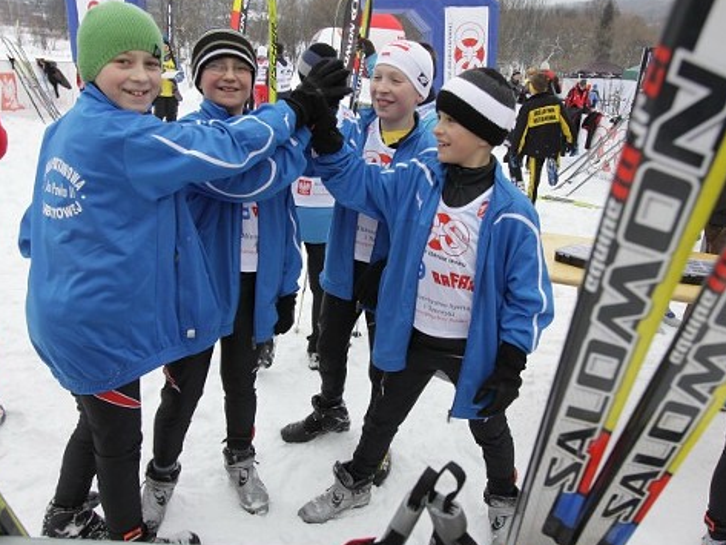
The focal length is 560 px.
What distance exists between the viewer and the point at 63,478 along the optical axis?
2.13 metres

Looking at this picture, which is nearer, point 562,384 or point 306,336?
point 562,384

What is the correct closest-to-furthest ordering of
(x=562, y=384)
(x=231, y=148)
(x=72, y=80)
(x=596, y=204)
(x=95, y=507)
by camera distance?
(x=562, y=384) → (x=231, y=148) → (x=95, y=507) → (x=596, y=204) → (x=72, y=80)

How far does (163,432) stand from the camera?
2.27 meters

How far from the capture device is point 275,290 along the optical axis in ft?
7.28

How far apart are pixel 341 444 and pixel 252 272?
1.24 metres

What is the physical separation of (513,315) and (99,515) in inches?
74.4

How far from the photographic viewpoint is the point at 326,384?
2.99 meters

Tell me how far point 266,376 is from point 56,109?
38.2 ft

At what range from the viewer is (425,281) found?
2.06 metres

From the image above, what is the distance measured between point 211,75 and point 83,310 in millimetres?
929

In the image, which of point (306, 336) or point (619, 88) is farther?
point (619, 88)

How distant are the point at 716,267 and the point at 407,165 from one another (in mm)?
1531

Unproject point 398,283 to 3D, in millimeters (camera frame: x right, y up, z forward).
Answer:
(132, -39, 2089)

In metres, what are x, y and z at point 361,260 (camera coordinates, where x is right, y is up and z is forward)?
(-0.01, 0.06, 2.66)

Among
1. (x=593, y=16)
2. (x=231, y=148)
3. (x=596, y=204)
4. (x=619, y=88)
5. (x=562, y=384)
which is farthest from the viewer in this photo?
(x=593, y=16)

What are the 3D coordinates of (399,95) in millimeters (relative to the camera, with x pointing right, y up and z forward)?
(162, 773, 2428)

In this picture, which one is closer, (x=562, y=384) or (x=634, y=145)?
(x=634, y=145)

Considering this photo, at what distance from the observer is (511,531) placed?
891 mm

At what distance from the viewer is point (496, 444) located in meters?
2.26

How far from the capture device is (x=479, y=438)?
2.26 m

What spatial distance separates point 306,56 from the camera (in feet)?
7.67

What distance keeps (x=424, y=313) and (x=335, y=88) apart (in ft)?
2.83
